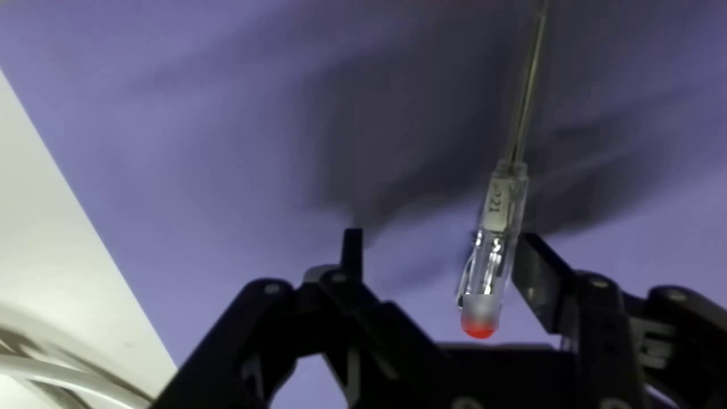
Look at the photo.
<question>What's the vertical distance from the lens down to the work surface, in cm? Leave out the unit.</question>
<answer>16.0</answer>
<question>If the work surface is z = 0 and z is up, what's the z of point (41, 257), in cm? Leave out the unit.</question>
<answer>0.0</answer>
